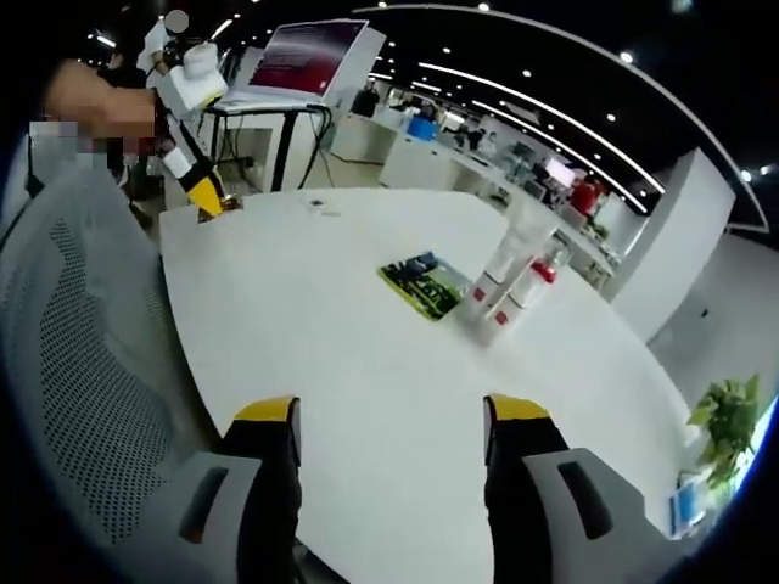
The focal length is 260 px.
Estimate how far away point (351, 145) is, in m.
3.29
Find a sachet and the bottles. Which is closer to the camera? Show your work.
Sachet: pixel (424, 284), depth: about 40.2 cm
Bottles: pixel (504, 286), depth: about 30.7 cm
Comparison: 30.7 < 40.2
Answer: bottles
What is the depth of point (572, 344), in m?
0.46
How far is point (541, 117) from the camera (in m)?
3.88
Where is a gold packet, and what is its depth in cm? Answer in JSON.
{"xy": [227, 205], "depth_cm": 24.3}
